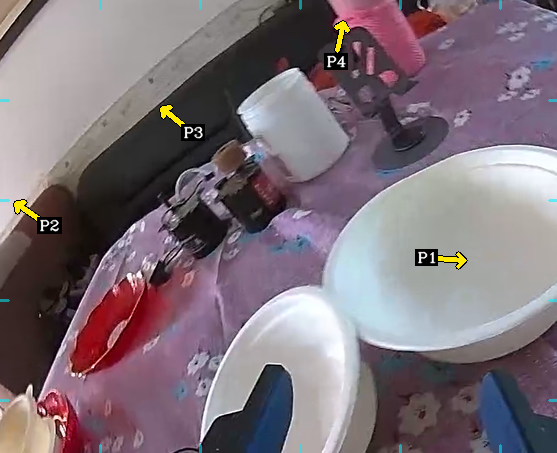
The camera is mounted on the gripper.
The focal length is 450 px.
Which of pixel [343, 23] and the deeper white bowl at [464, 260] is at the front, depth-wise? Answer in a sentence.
Of pixel [343, 23] and the deeper white bowl at [464, 260], the shallower in depth is the deeper white bowl at [464, 260].
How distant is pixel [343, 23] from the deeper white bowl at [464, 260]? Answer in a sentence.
The segment joining the deeper white bowl at [464, 260] and pixel [343, 23] has a length of 0.40 metres.
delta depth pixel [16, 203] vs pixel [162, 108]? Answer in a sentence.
The depth of pixel [16, 203] exceeds that of pixel [162, 108] by 0.41 metres.
